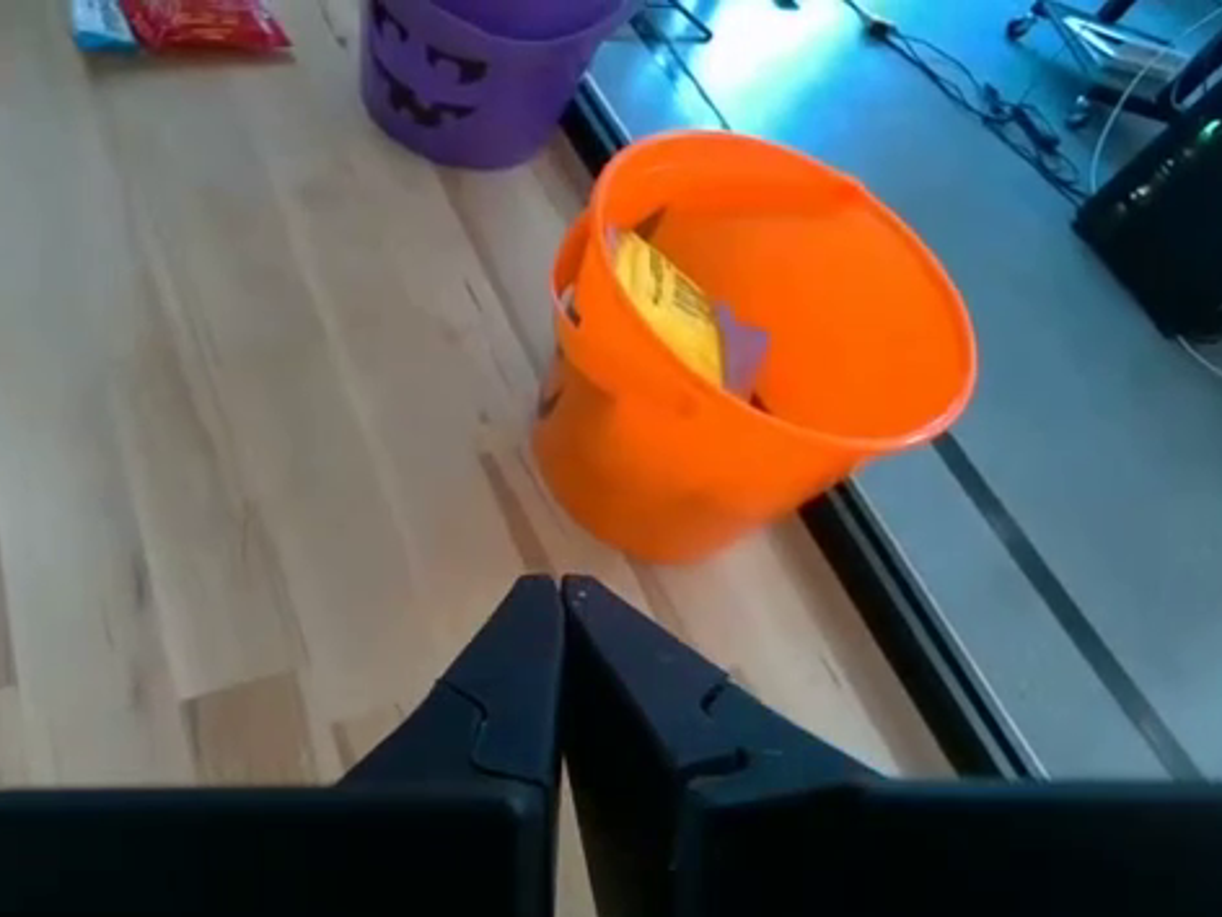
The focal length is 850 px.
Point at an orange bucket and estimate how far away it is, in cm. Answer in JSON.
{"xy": [682, 464], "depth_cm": 28.0}
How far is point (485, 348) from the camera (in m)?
0.388
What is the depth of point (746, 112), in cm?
227.5
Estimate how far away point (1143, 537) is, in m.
1.793
